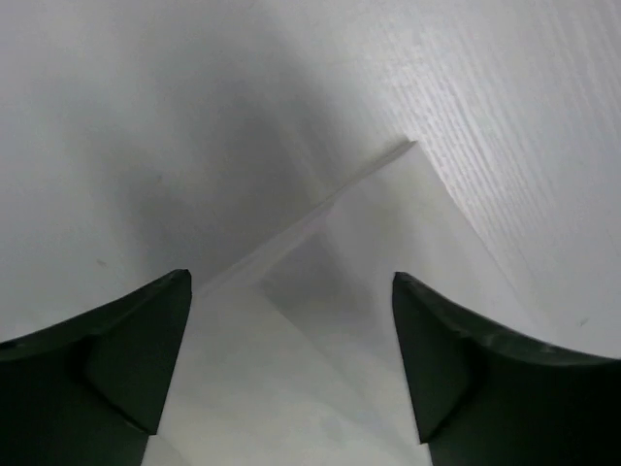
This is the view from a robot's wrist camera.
the spot at (167, 198) camera depth (millimetres) ... 200
the spot at (223, 143) distance from viewpoint (millimetres) ... 187
farther target (the spot at (443, 32), the spot at (176, 131)) ... spot at (176, 131)
deeper object, the spot at (210, 236) vs the spot at (257, 444) ... spot at (257, 444)
depth of the spot at (453, 101) (millimetres) ... 171
the spot at (176, 131) to the spot at (210, 236) dist (millimetres) ... 56
